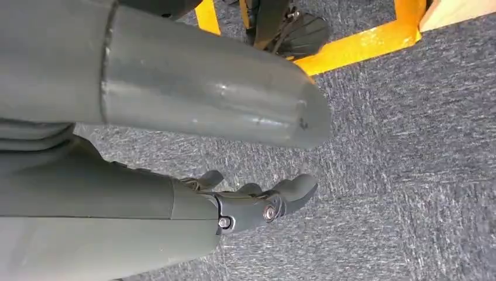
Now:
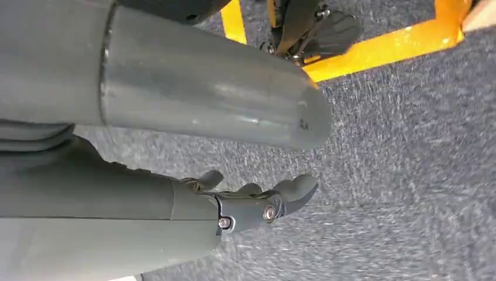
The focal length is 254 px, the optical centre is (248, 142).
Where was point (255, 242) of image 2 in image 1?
[239, 241]
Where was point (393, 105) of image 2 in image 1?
[363, 101]
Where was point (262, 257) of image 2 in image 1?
[247, 256]
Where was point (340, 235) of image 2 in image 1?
[321, 228]
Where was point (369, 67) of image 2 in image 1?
[340, 66]
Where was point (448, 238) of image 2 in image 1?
[419, 223]
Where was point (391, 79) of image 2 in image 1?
[360, 77]
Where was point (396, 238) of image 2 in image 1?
[372, 227]
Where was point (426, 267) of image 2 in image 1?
[400, 252]
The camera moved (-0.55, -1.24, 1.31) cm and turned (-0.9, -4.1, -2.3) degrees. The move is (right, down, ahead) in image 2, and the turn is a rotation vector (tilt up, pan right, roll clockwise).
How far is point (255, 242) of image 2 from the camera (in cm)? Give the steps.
In image 1: (239, 241)
Lens distortion: small
Without the rotation = (239, 241) rotated by (0.9, 4.1, 2.3) degrees = (253, 236)
Shift in y = 236 − 242 = -6 px, too small to triangulate
Estimated depth ≈ 78.7 cm
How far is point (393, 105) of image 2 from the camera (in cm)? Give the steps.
In image 1: (363, 101)
Lens distortion: small
Without the rotation = (363, 101) rotated by (0.9, 4.1, 2.3) degrees = (388, 101)
Shift in x = 388 − 393 = -5 px, too small to triangulate
Estimated depth ≈ 55.6 cm
